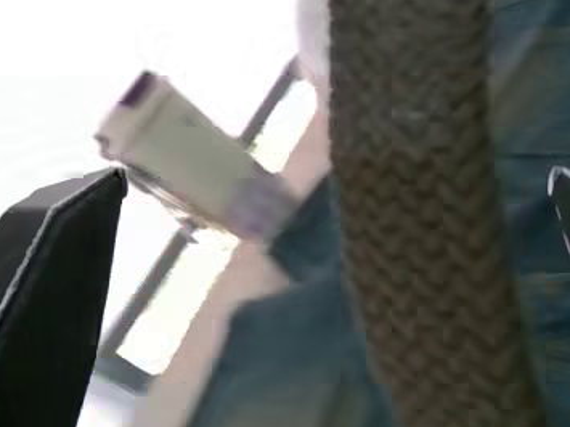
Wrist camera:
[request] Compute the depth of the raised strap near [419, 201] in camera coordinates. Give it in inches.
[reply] 4 inches
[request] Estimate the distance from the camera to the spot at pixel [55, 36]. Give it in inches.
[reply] 31 inches
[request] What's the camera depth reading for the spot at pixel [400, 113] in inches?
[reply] 4 inches
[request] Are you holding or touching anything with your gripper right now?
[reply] No, I don't see anything held between my gripper's fingers, though a braided strap passes between them.
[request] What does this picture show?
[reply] A thick brown braided strap runs down in front of blue denim-like fabric, with a blurry pale box-shaped object off to the left and dark gripper parts at the edges.
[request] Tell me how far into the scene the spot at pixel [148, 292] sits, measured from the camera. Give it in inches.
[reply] 31 inches
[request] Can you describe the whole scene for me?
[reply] A brown woven strap hangs close to the camera, with blue fabric that looks like denim behind it. To the left is a blurred, pale, box-like object with a dark end, near a slanted grey bar against a very bright background. Black gripper parts show at the left and right edges.
